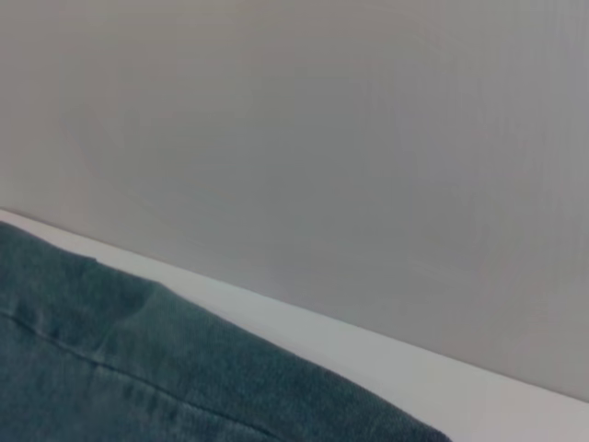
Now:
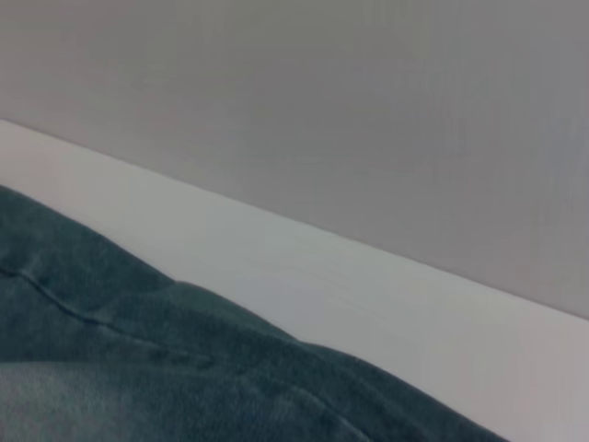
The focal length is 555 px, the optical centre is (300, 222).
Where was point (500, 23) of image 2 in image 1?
[451, 168]
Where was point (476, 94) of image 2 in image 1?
[444, 218]
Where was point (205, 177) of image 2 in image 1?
[247, 282]
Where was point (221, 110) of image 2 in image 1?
[255, 230]
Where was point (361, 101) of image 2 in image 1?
[359, 223]
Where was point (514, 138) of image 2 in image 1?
[480, 251]
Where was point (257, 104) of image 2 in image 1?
[281, 226]
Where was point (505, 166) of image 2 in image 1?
[477, 272]
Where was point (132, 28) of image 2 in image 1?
[185, 172]
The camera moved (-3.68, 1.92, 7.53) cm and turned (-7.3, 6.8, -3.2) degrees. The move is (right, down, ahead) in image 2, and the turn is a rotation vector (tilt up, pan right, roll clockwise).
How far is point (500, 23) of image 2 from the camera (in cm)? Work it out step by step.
Same point in image 1: (451, 168)
Lens distortion: small
With the camera's turn undone = (451, 168) rotated by (7.3, -6.8, 3.2) degrees = (389, 104)
Shift in x = 389 - 500 = -111 px
Pixels from centre = 389 - 300 = 89 px
Depth = (focal length * move right - pixels from centre * move ahead) / shift = (555 * (-3.68) - 89 * 7.53) / (-111) = (-2042.4 - 670.17) / (-111) = -2712.57 / (-111) = 24.4 cm
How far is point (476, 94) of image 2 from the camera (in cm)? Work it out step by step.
Same point in image 1: (444, 218)
Lens distortion: small
With the camera's turn undone = (444, 218) rotated by (7.3, -6.8, 3.2) degrees = (378, 154)
Shift in x = 378 - 476 = -98 px
Pixels from centre = 378 - 300 = 78 px
Depth = (focal length * move right - pixels from centre * move ahead) / shift = (555 * (-3.68) - 78 * 7.53) / (-98) = (-2042.4 - 587.34) / (-98) = -2629.74 / (-98) = 26.8 cm
